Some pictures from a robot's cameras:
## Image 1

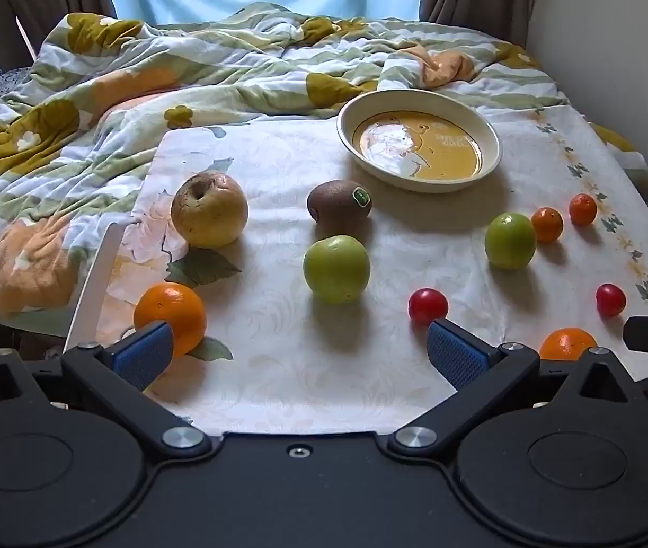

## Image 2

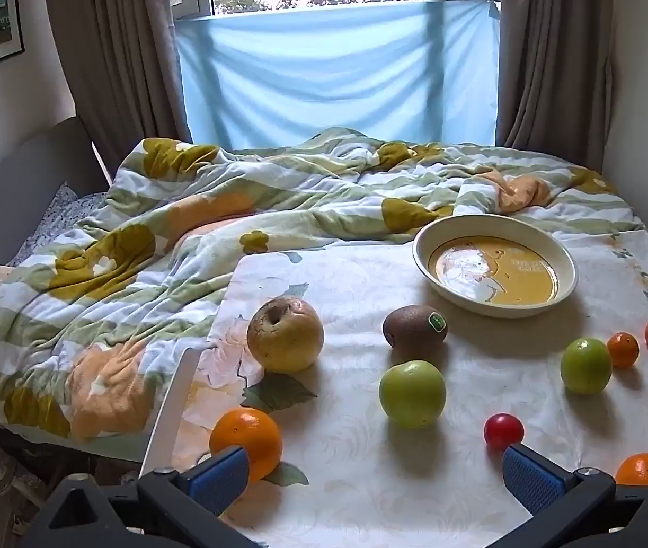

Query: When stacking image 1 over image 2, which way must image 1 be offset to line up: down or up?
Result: down
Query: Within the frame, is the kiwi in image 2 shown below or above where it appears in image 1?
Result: below
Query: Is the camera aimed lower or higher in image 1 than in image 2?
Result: lower
